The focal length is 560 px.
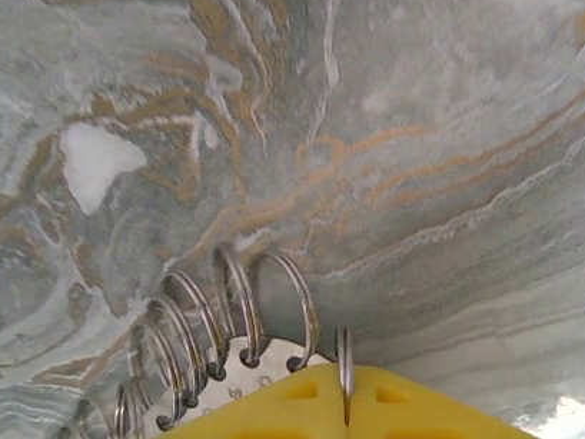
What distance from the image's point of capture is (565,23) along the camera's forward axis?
82mm

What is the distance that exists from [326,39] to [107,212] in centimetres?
6.1

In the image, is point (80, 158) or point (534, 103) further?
point (80, 158)

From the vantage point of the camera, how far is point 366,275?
0.105 m

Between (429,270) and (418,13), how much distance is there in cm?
4.5

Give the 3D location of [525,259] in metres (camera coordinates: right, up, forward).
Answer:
(0.040, -0.007, 0.093)

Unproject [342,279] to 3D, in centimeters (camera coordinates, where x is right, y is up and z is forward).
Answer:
(1.0, -1.1, 10.7)

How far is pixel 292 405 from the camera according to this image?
3.09 inches

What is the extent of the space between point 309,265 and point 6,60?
8.1cm

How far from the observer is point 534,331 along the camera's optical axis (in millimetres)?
95

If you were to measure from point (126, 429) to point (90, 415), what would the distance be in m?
0.010

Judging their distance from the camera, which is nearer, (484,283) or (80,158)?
(484,283)

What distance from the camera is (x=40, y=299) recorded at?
139mm

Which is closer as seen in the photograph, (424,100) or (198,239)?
(424,100)

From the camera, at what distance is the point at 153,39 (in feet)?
0.362

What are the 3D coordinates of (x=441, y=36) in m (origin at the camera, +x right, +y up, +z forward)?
(0.025, 0.030, 0.089)

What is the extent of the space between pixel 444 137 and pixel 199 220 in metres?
0.052

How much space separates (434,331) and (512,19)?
5.6cm

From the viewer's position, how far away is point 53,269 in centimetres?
13.5

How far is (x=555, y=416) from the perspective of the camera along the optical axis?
9.7 centimetres

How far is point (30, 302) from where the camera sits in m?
0.140
